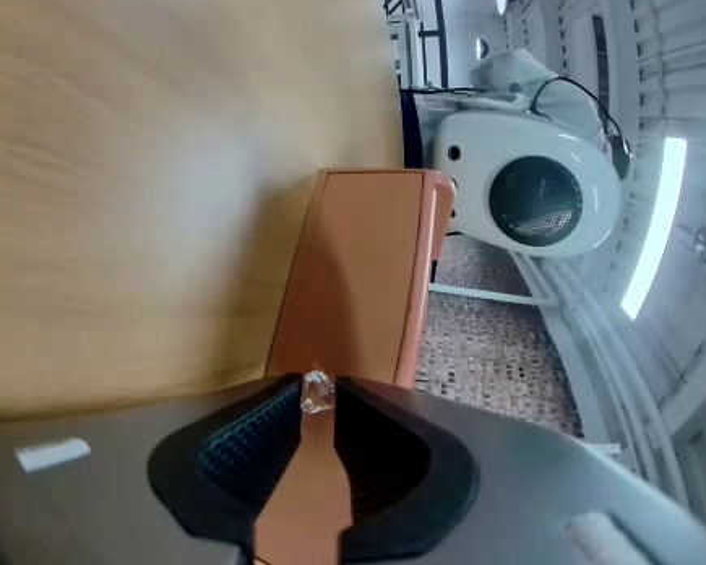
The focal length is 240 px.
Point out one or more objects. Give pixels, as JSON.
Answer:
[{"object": "small clear knob", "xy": [317, 392]}]

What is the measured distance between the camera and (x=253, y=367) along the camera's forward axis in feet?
0.33

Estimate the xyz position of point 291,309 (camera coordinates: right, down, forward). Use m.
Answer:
(-0.030, 0.013, 0.116)

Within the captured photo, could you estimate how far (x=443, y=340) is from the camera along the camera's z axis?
2.32m

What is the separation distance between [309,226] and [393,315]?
63 mm

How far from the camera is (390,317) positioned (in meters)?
0.11

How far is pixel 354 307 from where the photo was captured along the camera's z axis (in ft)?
0.37

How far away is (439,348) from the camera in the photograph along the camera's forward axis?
2241 millimetres

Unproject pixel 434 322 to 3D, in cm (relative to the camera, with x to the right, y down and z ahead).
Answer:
(84.4, 41.6, 251.8)

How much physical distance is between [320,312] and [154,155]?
0.09 metres

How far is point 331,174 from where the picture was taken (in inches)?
5.22

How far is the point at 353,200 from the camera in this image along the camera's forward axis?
0.411 ft

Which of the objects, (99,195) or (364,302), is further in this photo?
(364,302)

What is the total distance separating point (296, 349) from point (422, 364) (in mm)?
2191

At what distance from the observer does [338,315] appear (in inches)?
4.41

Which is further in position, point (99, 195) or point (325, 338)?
point (325, 338)

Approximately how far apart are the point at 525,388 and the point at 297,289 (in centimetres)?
244.6
